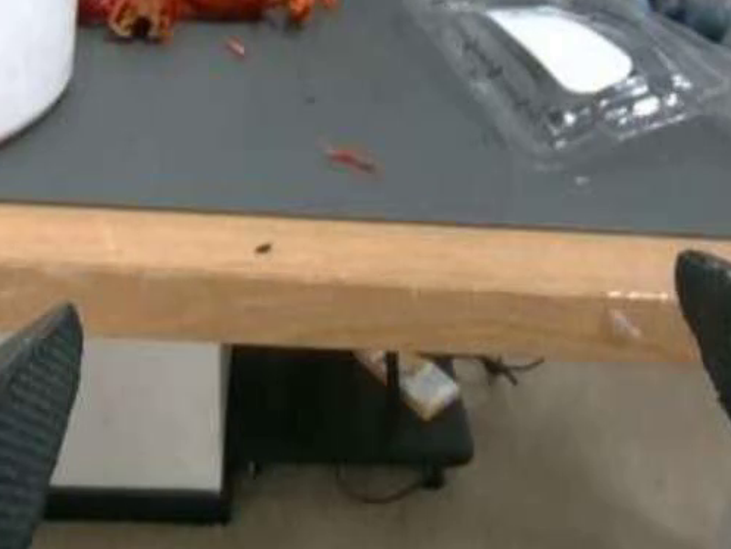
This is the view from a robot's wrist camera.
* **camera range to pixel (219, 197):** 275 millimeters
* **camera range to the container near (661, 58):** 373 millimeters
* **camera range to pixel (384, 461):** 1257 millimeters
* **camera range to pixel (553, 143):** 343 millimeters
